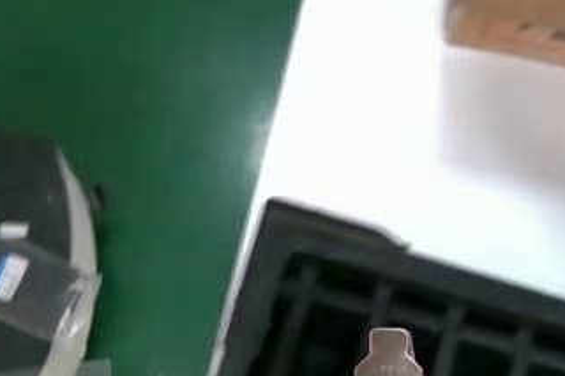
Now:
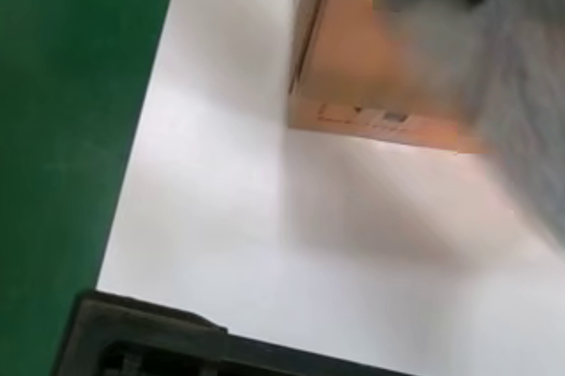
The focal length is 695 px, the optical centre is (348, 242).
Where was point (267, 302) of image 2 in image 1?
[421, 224]
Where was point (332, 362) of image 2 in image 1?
[512, 289]
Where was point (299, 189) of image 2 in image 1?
[456, 110]
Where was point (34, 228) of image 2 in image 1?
[162, 139]
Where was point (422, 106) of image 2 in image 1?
out of view
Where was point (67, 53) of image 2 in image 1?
out of view
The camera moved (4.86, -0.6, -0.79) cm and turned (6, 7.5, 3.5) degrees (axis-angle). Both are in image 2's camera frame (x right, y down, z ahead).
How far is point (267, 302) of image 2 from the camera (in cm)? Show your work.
Same point in image 1: (421, 224)
Lens distortion: small
Corrected for the turn = (421, 224) rotated by (-6, -7.5, -3.5) degrees = (331, 295)
Parallax in x = 331 - 267 = 64 px
Pixels from centre = 331 - 348 = -17 px
Depth = (focal length × move right - pixels from centre × move ahead) / parallax = (695 × 4.86 - (-17) × (-0.79)) / 64 = (3377.7 - 13.43) / 64 = 3364.27 / 64 = 52.6 cm
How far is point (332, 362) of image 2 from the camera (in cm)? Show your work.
Same point in image 1: (512, 289)
Lens distortion: small
Corrected for the turn = (512, 289) rotated by (-6, -7.5, -3.5) degrees = (424, 354)
Parallax in x = 424 - 332 = 92 px
Pixels from centre = 424 - 348 = 76 px
Depth = (focal length × move right - pixels from centre × move ahead) / parallax = (695 × 4.86 - 76 × (-0.79)) / 92 = (3377.7 - (-60.04)) / 92 = 3437.74 / 92 = 37.4 cm
